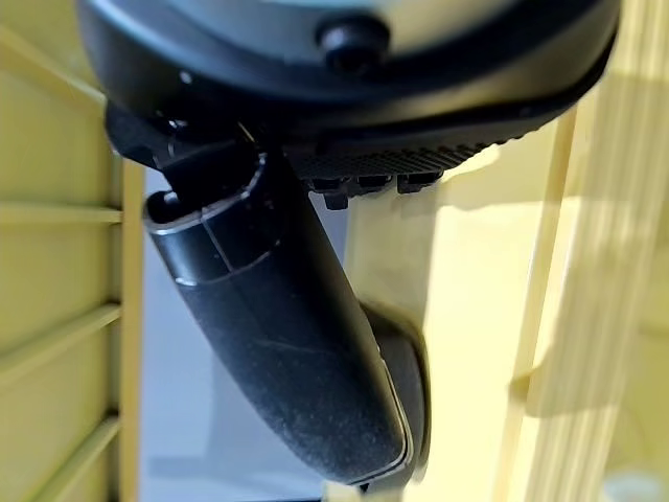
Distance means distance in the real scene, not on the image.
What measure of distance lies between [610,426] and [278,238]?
0.184m

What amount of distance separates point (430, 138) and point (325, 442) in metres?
0.075

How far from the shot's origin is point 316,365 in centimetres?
7.2

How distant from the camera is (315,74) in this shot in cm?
4.7

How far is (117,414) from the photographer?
53.9cm

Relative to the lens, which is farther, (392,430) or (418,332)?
(418,332)

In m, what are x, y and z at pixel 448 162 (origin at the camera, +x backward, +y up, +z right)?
(-0.079, 0.024, 0.029)

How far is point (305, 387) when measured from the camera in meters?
0.074

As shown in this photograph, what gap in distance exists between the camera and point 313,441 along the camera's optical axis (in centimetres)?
7.9

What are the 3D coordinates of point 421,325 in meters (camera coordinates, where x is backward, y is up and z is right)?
(-0.263, -0.054, 0.073)

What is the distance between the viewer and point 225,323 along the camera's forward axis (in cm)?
6.5

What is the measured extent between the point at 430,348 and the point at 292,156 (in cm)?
22.1

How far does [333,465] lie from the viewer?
83 mm

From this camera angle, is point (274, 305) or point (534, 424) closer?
point (274, 305)

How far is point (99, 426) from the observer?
50.9cm

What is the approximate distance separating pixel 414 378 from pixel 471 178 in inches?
6.04

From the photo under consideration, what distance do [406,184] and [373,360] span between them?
2.57 inches

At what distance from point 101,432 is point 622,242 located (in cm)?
67.5

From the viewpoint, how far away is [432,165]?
0.082 m

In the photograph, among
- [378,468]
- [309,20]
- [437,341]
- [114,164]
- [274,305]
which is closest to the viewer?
[309,20]

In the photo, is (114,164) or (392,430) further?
(114,164)

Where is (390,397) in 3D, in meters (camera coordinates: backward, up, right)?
(-0.083, -0.036, 0.015)

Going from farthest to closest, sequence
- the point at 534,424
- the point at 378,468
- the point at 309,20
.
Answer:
the point at 534,424 → the point at 378,468 → the point at 309,20
